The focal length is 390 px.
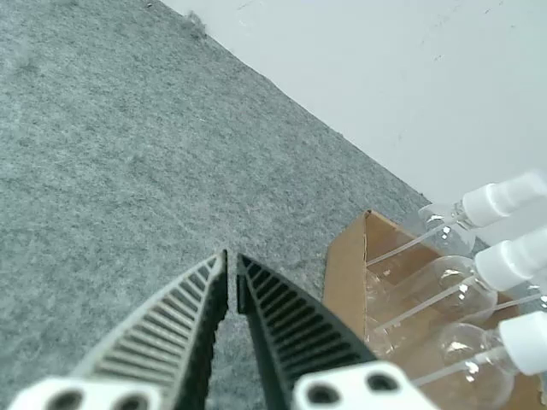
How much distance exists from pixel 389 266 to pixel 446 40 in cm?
29.6

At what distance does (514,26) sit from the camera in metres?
0.41

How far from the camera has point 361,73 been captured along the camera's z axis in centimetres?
49.6

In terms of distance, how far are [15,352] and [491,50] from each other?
0.51 meters

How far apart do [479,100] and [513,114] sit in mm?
43

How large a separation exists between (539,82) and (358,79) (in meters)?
0.20

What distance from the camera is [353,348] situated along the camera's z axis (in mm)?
91

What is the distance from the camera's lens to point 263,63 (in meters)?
0.53

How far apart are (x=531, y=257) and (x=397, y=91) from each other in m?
0.35

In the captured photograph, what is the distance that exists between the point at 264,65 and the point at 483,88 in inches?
10.79

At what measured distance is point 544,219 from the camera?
0.53 meters

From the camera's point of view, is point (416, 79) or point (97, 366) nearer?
point (97, 366)

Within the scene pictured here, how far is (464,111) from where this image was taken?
1.578 feet

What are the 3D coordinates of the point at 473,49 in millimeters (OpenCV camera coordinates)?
(231, -181, 442)

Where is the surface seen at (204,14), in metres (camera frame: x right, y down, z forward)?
(-0.088, -0.255, 0.510)

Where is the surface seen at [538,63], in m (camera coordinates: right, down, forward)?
(0.296, -0.160, 0.426)

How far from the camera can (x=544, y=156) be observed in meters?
0.48

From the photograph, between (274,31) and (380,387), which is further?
(274,31)

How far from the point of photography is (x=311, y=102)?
538mm

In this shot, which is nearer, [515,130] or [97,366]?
[97,366]

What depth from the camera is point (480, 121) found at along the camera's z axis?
48.1 centimetres
